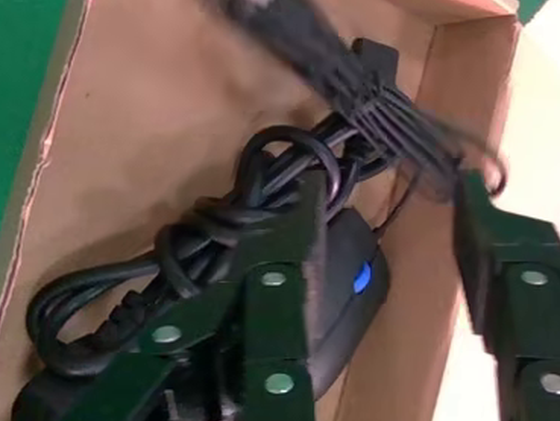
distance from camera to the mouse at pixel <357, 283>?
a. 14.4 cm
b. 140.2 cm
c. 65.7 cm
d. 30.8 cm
d. 30.8 cm

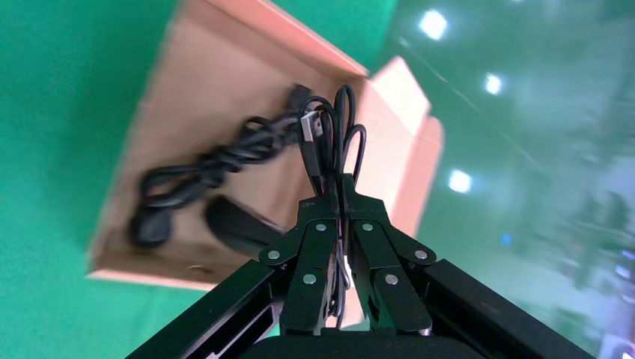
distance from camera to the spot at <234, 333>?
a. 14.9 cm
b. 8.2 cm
b. 8.2 cm

